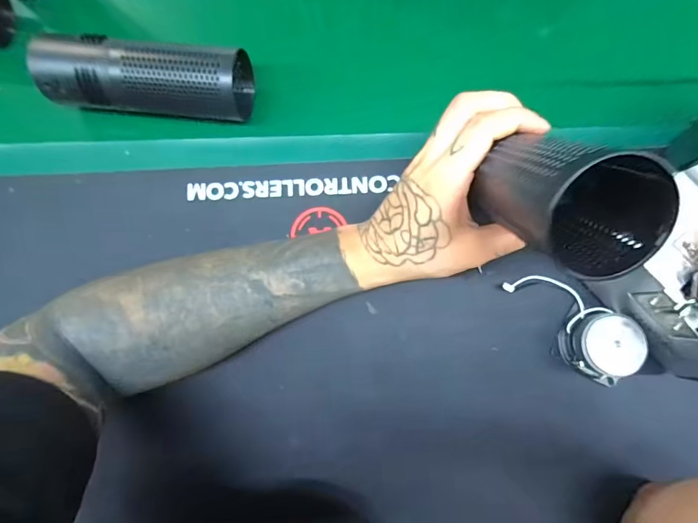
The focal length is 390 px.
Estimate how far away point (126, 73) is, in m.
0.307
